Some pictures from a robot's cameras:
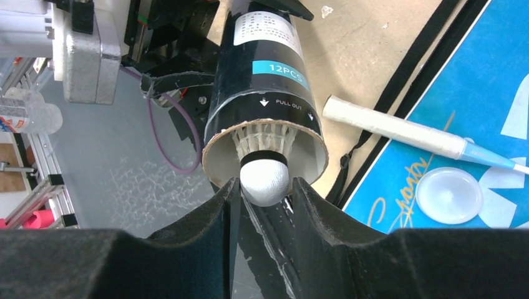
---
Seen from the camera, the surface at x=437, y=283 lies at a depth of 30 mm.
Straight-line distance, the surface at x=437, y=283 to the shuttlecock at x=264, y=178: 104 mm.
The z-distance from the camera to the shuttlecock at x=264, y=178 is 131 mm.
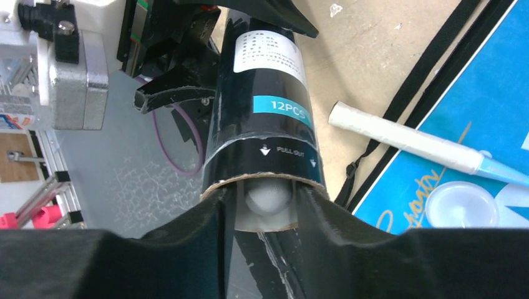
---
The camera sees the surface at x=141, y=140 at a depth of 537 mm.
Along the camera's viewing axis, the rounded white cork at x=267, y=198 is 136 mm out.
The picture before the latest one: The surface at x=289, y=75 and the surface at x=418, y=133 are 218 mm apart.
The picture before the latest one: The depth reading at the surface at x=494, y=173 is 292 mm.
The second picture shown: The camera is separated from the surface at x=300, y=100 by 156 mm.
